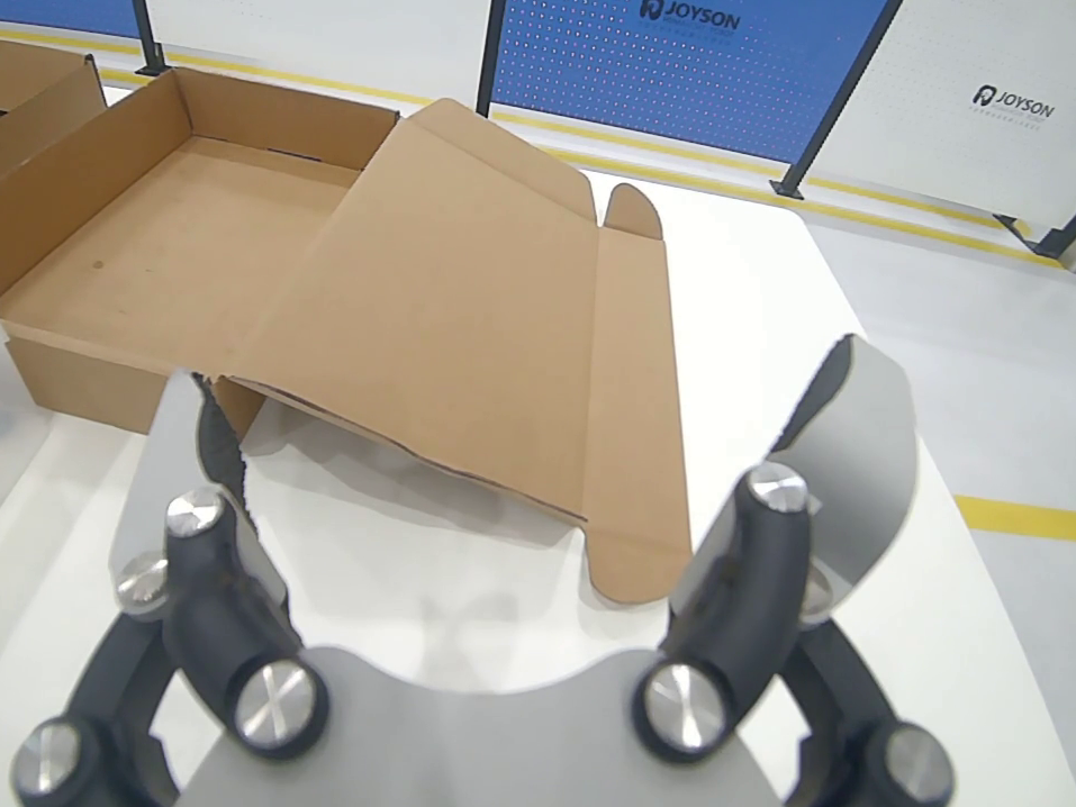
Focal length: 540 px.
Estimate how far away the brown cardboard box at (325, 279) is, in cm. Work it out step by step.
Actual size ≈ 48.1 cm
Edges: (9, 172), (677, 400)
Size in the image = √((677 − 9)² + (400 − 172)²) = 706 px
Distance from the camera = focal length × actual size / size in the image = 540 × 48.1 / 706 = 36.8 cm
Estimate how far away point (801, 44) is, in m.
2.090
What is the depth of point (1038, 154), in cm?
223.6
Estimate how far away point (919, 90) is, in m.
2.132
